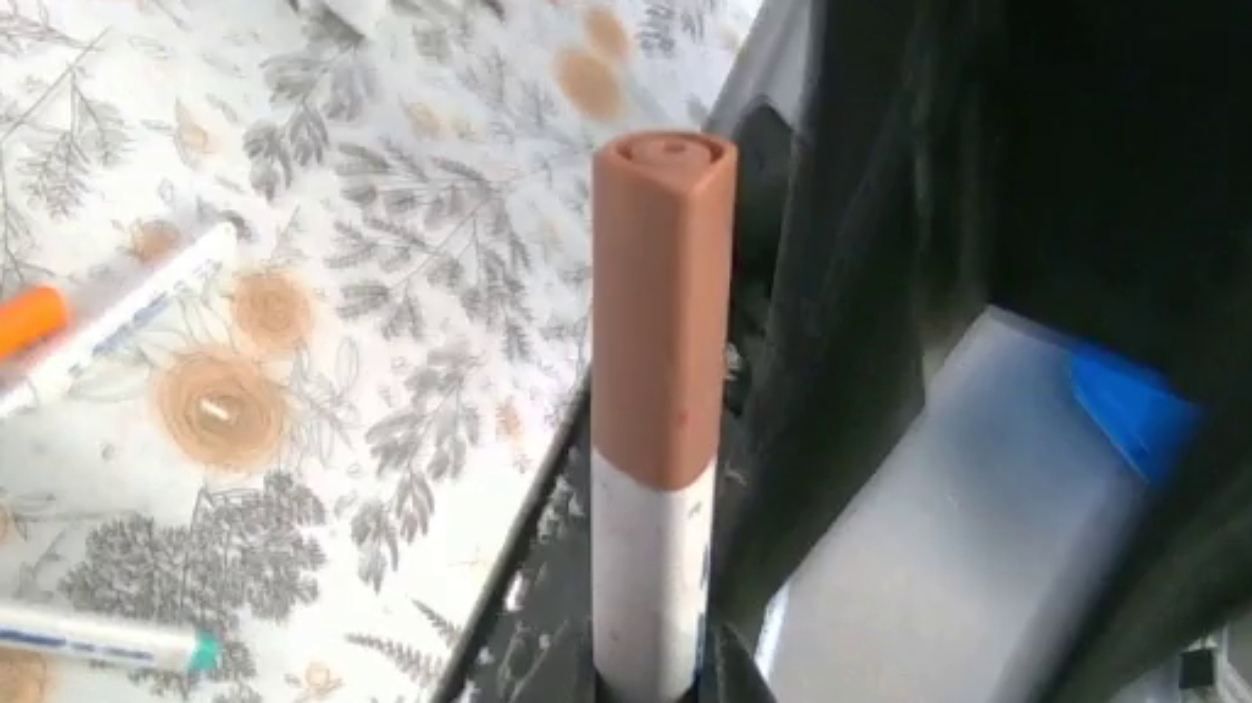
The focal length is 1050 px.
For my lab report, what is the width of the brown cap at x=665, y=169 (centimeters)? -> 1.1 cm
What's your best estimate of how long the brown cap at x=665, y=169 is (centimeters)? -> 3.2 cm
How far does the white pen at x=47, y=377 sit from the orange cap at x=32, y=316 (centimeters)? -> 1.9 cm
